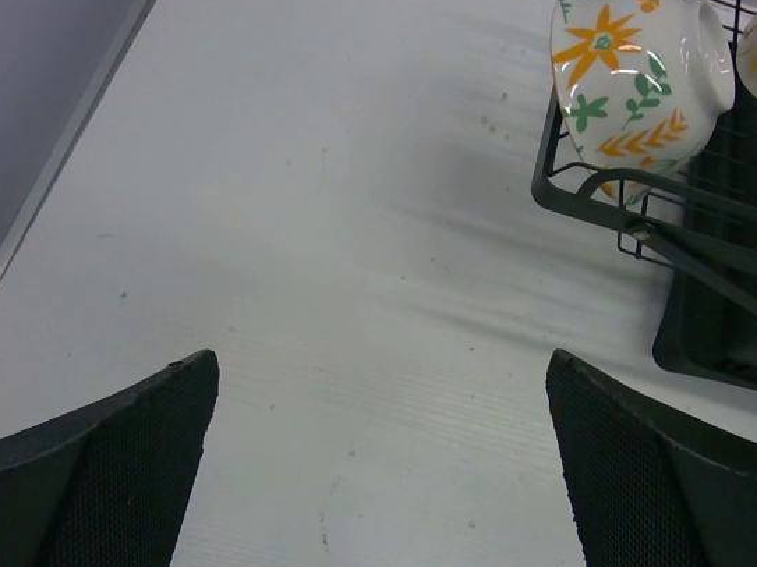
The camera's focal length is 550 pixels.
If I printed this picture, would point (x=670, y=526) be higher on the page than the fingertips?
No
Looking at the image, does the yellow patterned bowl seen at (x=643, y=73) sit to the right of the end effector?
Yes
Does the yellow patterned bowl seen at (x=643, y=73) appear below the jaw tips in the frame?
No
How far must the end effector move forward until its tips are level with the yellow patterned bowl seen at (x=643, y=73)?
Approx. 6.0 inches
